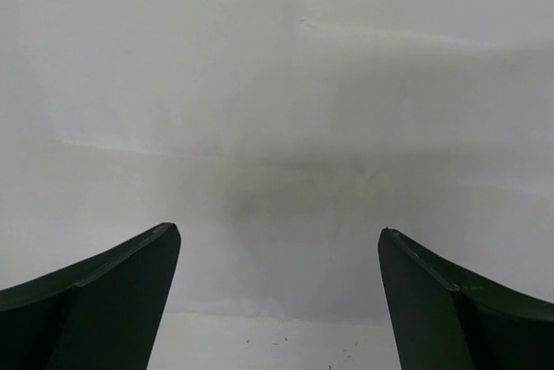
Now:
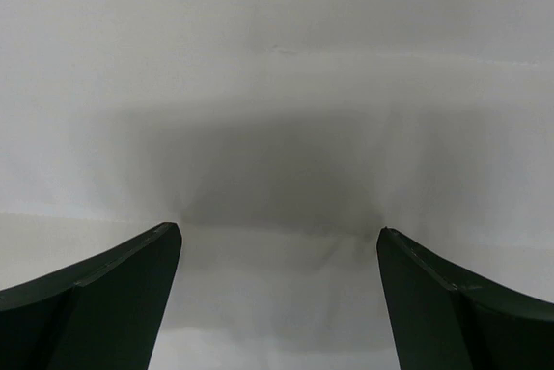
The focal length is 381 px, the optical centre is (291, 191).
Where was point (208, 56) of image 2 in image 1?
[257, 25]
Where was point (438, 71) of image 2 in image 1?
[423, 42]
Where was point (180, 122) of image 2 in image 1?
[230, 74]
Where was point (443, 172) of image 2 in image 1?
[428, 121]
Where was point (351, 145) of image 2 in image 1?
[358, 97]
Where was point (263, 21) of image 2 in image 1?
[298, 2]
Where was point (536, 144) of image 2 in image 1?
[498, 101]
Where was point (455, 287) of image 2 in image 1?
on the gripper
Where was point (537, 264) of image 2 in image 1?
[506, 204]
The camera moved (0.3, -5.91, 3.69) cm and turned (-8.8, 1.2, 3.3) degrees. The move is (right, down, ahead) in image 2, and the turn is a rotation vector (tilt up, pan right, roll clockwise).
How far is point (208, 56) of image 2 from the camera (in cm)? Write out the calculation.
Same point in image 1: (257, 25)
Lens distortion: small
Corrected for the turn = (257, 25) rotated by (8.8, -1.2, -3.3) degrees = (234, -48)
Parallax in y = -48 − 56 = -104 px
Pixels from centre = -48 − 191 = -239 px
Depth = (focal length × move down − pixels from centre × move ahead) ÷ parallax = (381 × (-5.91) − (-239) × 3.69) ÷ (-104) = (-2251.71 − (-881.91)) ÷ (-104) = -1369.8 ÷ (-104) = 13.2 cm
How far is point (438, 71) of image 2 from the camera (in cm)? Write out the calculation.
Same point in image 1: (423, 42)
Lens distortion: small
Corrected for the turn = (423, 42) rotated by (8.8, -1.2, -3.3) degrees = (413, -37)
Parallax in y = -37 − 71 = -108 px
Pixels from centre = -37 − 191 = -228 px
Depth = (focal length × move down − pixels from centre × move ahead) ÷ parallax = (381 × (-5.91) − (-228) × 3.69) ÷ (-108) = (-2251.71 − (-841.32)) ÷ (-108) = -1410.39 ÷ (-108) = 13.1 cm
